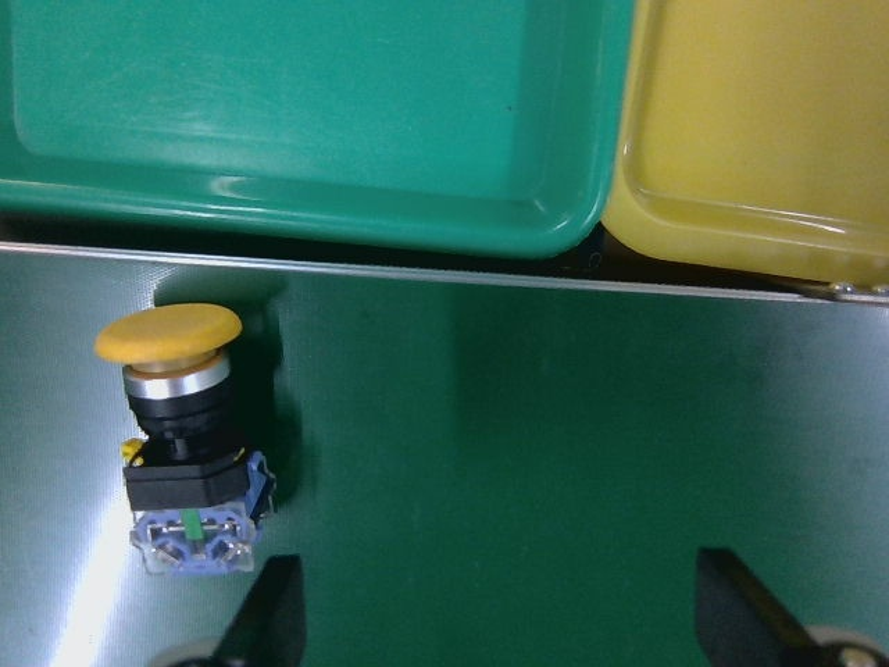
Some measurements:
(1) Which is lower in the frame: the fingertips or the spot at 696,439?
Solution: the fingertips
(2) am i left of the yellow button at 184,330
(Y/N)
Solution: N
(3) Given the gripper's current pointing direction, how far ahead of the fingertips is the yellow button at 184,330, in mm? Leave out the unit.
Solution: 25
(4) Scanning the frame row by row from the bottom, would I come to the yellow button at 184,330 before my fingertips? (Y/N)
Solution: N
